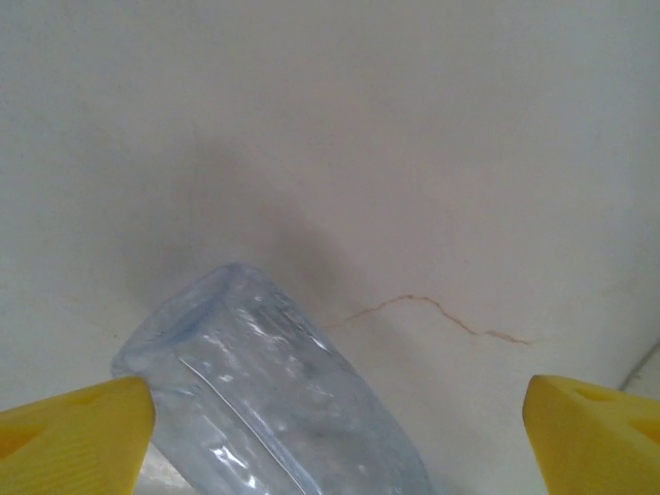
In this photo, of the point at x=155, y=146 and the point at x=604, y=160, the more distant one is the point at x=604, y=160.
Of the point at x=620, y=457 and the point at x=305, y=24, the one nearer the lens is the point at x=620, y=457.
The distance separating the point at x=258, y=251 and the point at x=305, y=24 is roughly 7.5cm.
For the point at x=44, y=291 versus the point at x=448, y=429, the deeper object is the point at x=448, y=429.
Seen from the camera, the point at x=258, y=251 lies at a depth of 13.7cm.
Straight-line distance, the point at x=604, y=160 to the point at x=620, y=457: 15.7cm.
